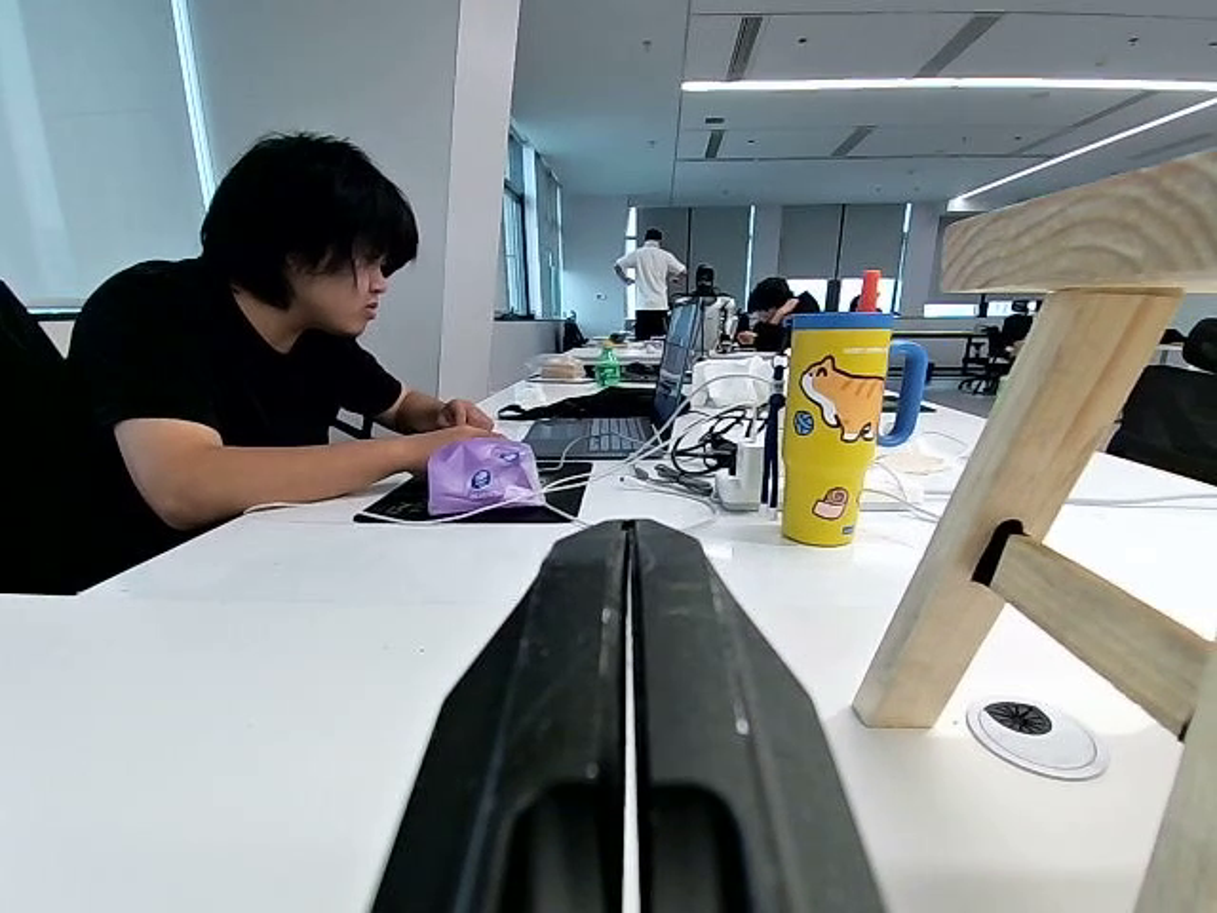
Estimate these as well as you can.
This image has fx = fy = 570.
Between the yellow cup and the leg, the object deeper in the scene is the yellow cup.
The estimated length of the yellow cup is 20.5 cm.
